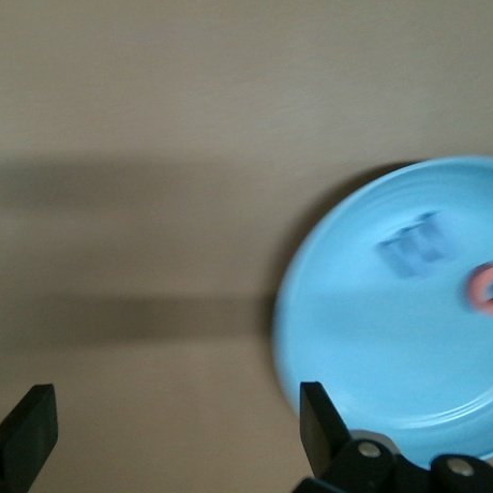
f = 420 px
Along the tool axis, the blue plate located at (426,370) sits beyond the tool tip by ten centimetres.
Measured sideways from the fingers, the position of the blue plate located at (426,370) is sixteen centimetres right.
